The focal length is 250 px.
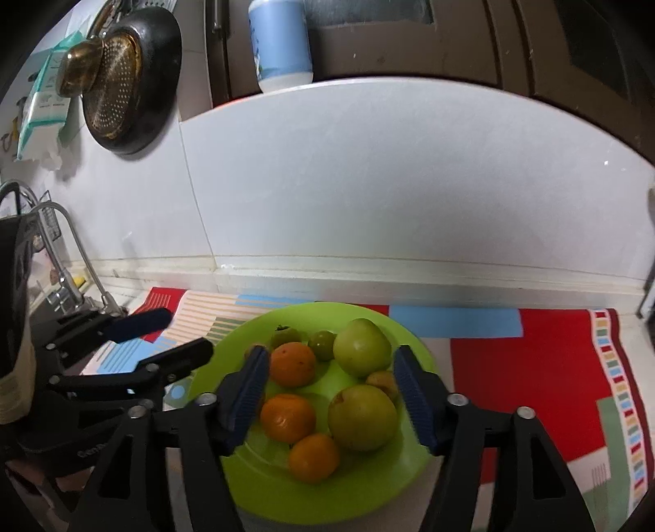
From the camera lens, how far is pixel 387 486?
0.121 m

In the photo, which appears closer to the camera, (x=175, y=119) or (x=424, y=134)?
(x=424, y=134)

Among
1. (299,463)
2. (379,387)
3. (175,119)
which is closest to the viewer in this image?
(299,463)

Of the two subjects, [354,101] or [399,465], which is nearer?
[399,465]

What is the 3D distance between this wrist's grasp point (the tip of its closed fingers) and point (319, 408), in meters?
0.092

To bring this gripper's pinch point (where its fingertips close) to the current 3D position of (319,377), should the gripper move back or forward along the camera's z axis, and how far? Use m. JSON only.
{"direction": "forward", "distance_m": 0.086}

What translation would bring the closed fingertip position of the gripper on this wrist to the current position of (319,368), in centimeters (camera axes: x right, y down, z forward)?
(-1.2, 4.3, 9.3)

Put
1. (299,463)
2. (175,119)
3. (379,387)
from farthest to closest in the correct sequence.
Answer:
(175,119)
(379,387)
(299,463)

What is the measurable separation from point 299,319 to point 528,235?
26.9 cm

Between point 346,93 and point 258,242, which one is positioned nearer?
point 346,93

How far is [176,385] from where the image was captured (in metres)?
0.215

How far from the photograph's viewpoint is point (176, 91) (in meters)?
0.184

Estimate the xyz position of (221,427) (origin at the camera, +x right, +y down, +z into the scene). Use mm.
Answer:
(-35, 47, 66)

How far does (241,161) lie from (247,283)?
151mm

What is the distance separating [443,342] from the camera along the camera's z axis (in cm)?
23.2

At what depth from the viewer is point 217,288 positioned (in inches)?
12.91

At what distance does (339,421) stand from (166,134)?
13.81 inches

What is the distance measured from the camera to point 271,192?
0.250 m

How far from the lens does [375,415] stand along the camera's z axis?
0.460ft

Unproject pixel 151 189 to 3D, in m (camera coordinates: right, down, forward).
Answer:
(-0.255, -0.131, 0.273)

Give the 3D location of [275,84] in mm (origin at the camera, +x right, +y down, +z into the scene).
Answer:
(-55, -195, 189)

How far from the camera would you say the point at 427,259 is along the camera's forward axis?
256 millimetres

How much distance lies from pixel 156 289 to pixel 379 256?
35.3 cm

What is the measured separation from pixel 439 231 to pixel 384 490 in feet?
0.757

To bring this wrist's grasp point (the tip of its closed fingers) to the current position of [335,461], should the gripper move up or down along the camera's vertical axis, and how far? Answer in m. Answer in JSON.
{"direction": "down", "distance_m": 0.081}

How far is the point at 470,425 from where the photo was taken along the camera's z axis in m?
0.061

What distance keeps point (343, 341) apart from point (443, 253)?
142mm
